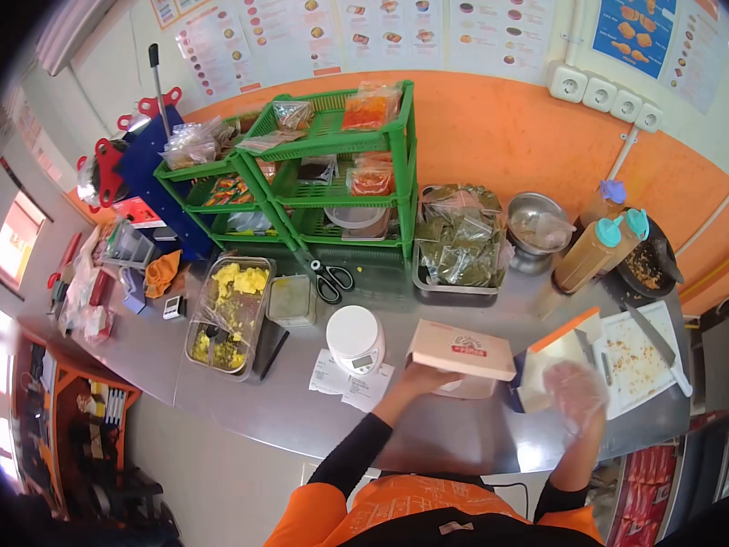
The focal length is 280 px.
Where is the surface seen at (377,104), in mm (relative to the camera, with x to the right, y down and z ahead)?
(16, -304, 443)

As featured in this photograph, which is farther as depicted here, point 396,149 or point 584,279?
point 584,279

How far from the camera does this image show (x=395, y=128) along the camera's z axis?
36.4 centimetres

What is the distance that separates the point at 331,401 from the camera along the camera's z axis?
0.542 m

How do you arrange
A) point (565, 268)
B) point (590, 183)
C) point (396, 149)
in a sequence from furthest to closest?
point (590, 183) → point (565, 268) → point (396, 149)

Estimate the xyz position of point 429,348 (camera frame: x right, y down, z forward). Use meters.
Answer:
(0.103, 0.120, 0.431)

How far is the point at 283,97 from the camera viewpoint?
1.645 ft

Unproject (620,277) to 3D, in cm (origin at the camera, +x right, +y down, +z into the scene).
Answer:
(70.0, 0.3, 53.7)

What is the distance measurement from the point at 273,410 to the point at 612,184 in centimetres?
92.0

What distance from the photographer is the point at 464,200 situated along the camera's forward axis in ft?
2.093

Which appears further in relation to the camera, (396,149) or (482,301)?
(482,301)

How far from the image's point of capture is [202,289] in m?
0.656

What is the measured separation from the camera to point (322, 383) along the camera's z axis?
0.561 m

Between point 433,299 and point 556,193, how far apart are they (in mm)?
539

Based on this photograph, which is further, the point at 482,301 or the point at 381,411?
the point at 482,301

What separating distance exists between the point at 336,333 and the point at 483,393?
32.3 cm

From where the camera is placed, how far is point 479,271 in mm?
582

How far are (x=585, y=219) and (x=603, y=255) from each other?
0.192 m

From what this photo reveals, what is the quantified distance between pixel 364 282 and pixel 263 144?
0.386 metres

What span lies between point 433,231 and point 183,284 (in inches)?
32.30

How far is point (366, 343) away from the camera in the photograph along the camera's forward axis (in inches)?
22.24

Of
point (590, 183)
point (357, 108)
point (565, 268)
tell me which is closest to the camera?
point (357, 108)

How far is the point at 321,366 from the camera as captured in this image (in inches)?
22.87
